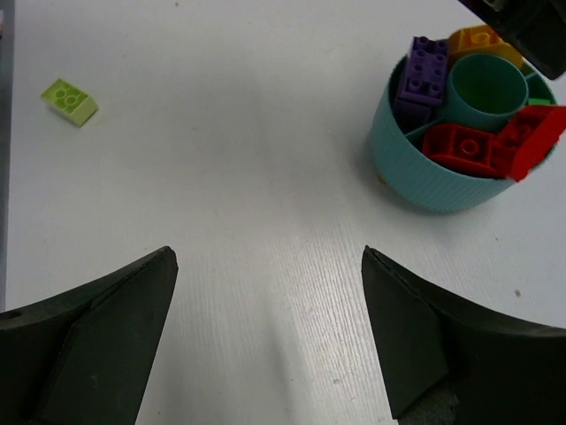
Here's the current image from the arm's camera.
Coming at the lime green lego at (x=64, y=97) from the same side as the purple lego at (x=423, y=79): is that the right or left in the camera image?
Right

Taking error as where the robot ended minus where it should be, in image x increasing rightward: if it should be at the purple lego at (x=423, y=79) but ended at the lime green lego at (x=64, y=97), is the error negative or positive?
Negative

